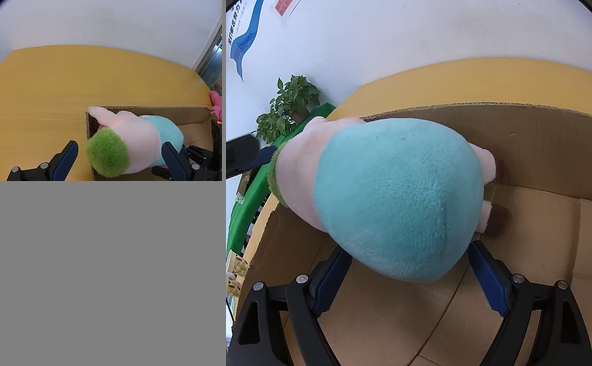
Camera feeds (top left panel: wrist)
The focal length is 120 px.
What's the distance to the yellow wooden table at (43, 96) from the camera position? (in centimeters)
29 cm

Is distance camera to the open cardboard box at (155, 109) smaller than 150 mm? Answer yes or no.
no

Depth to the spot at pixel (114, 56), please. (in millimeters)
540 mm

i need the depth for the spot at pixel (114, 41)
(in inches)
24 in

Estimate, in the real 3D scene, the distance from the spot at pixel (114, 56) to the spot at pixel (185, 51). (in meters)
0.56 m

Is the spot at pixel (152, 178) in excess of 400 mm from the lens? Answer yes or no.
no

